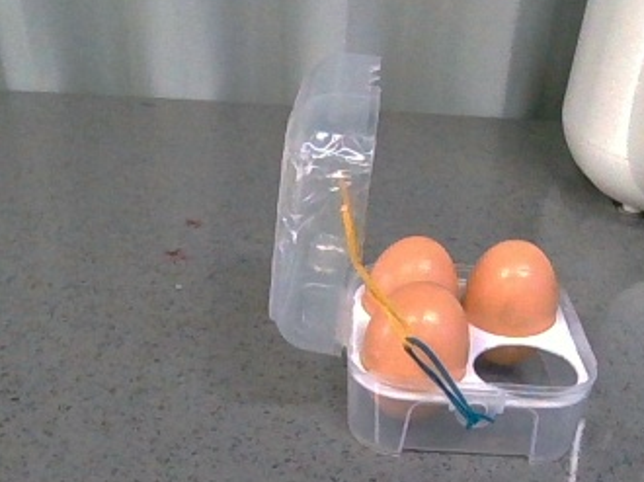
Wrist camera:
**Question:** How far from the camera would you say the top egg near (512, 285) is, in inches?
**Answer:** 12.7 inches.

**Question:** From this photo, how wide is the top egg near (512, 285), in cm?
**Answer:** 3.7 centimeters.

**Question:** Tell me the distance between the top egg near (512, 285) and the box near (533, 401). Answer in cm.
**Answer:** 5.4 centimeters.

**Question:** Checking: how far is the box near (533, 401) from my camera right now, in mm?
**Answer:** 295 millimeters.

